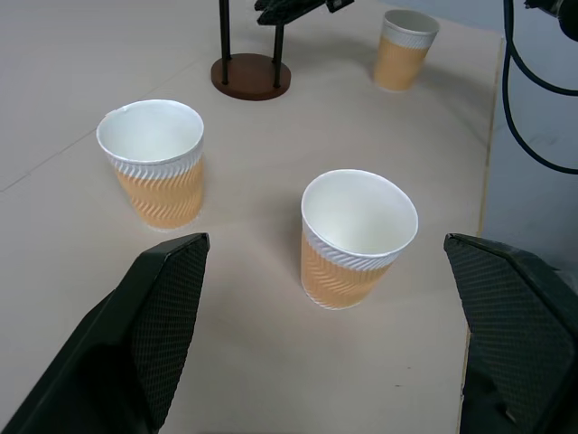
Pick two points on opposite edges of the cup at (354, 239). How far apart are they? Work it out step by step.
Actual size ~ 6.6 cm
Endpoints: (302, 239), (412, 239)
Size in the image = 412 - 302 = 110 px
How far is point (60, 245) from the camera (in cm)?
28.6
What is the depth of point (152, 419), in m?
0.067
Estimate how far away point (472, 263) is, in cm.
9.0
